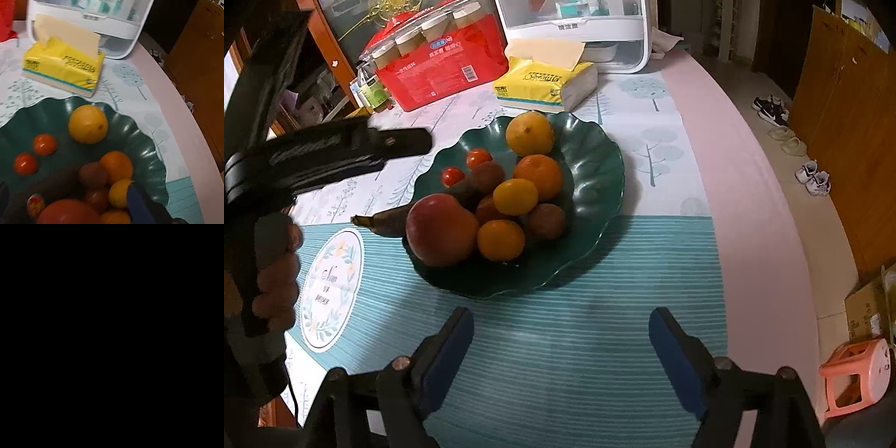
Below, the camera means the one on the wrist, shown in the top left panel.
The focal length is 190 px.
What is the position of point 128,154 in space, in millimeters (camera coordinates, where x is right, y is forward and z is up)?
(26, 284, -63)

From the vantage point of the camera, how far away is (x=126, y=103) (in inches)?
14.59

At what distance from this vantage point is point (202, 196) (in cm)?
30.1

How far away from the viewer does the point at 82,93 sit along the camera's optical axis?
330 millimetres

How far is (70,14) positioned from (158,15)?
2660 mm

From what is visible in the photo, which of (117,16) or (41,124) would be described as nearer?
(41,124)

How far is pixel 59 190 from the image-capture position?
184mm

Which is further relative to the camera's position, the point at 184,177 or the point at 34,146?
the point at 184,177

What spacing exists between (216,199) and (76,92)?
34.7 centimetres

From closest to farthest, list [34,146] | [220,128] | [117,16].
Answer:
[34,146] < [117,16] < [220,128]

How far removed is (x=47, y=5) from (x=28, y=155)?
28.3 cm

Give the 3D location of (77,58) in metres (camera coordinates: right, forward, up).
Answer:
(-0.055, 0.312, 0.092)

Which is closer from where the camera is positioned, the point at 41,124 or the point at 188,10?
the point at 41,124

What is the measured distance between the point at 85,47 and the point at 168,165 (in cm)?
25.7

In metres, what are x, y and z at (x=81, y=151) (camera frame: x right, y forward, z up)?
(-0.041, 0.257, -0.054)

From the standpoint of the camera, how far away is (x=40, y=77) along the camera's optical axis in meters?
0.32

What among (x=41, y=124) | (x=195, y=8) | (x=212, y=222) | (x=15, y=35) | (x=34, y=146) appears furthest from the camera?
(x=195, y=8)

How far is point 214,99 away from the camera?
1608 millimetres

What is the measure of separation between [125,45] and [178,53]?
178.2 cm

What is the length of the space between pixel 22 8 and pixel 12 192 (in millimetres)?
502

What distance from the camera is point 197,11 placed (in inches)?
65.69

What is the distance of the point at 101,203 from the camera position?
7.45 inches

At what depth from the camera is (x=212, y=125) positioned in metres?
1.62
